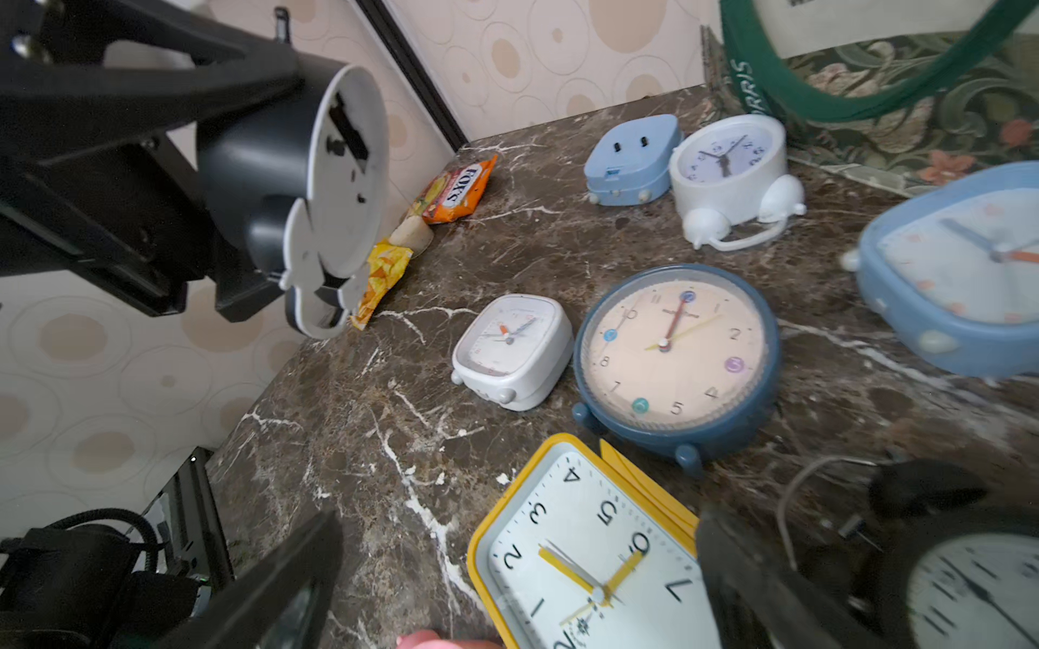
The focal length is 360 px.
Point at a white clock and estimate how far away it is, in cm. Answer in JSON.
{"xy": [510, 357], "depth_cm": 30.0}
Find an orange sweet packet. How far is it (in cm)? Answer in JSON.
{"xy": [449, 199], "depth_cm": 56.9}
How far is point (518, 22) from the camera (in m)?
0.56
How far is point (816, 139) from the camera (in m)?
0.29
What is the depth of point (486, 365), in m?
0.31
